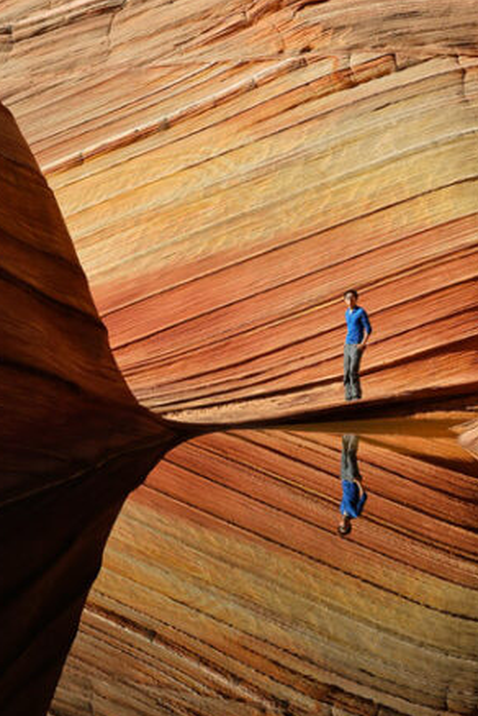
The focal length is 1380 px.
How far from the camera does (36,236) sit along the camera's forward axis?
10439 millimetres

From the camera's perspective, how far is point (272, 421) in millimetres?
14855

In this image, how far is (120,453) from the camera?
37.4ft

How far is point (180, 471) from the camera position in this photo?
969 centimetres

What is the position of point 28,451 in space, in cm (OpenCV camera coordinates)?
(-137, 61, 920)

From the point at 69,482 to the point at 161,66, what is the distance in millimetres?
8947

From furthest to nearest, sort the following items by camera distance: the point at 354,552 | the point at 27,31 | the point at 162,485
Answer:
the point at 27,31, the point at 162,485, the point at 354,552

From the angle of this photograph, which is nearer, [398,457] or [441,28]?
[398,457]

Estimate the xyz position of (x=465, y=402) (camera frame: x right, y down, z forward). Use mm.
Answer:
(2488, 486, 15013)

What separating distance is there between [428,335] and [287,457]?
4.57m

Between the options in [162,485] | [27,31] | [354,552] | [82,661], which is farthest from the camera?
[27,31]

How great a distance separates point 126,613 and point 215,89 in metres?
12.4

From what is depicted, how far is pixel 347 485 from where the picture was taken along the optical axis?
28.1 ft

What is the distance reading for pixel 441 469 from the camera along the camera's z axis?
9.55 metres

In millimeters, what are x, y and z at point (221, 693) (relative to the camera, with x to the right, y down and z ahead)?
(-46, 947, 3946)

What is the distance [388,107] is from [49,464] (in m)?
7.69

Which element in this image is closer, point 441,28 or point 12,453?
point 12,453

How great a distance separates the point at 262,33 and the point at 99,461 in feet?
25.8

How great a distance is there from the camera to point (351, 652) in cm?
440

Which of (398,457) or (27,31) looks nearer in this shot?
(398,457)

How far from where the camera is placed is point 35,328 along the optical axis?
392 inches

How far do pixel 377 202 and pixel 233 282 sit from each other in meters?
1.86

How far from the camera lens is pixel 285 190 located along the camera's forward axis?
51.3 feet
